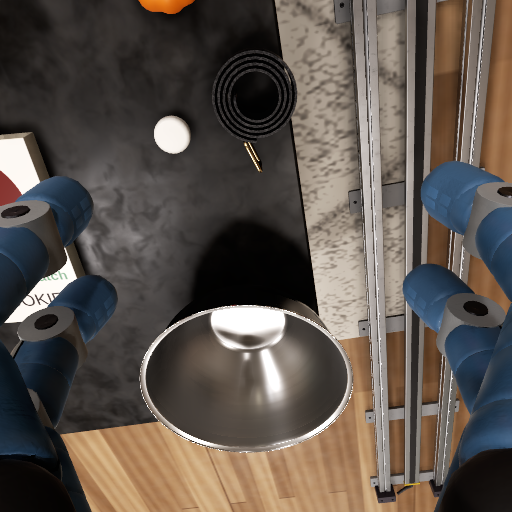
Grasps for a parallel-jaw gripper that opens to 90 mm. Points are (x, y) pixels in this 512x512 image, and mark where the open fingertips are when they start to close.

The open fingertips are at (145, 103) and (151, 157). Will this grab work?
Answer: No

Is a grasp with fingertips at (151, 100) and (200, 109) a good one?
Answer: No

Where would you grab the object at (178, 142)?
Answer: [[149, 116], [197, 149]]

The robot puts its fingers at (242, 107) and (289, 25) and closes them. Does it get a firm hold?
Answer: No

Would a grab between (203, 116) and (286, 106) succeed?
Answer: No

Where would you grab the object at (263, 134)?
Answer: [[207, 89], [280, 132]]

